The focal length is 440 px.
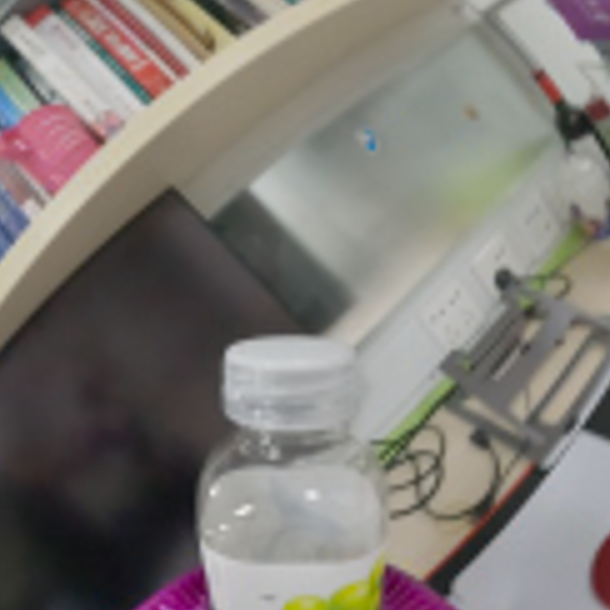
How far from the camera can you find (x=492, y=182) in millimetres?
658

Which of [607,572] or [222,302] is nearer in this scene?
[607,572]

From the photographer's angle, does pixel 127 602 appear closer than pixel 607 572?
No

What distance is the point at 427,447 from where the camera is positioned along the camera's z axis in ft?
1.85

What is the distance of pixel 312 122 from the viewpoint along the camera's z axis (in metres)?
0.58

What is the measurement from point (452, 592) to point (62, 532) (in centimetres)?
40.5

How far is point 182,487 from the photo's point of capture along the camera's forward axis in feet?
1.40

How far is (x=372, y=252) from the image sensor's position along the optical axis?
62.0 centimetres

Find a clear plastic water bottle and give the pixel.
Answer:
[287, 522]

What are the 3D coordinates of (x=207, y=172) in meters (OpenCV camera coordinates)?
(-0.124, -0.178, 0.549)

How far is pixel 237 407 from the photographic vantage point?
0.10m

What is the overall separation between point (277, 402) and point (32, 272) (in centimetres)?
30.3

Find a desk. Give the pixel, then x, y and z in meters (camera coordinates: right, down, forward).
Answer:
(427,537), at (0.143, 0.256, 0.430)

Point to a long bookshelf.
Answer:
(77, 107)

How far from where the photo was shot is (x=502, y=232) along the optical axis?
0.62m

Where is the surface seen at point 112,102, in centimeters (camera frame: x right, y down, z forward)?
(-16.2, -18.5, 32.5)

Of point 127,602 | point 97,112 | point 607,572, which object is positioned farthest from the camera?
point 127,602

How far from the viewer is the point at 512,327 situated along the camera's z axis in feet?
1.75

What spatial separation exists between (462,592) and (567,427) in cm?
20.7

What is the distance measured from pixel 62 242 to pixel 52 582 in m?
0.35
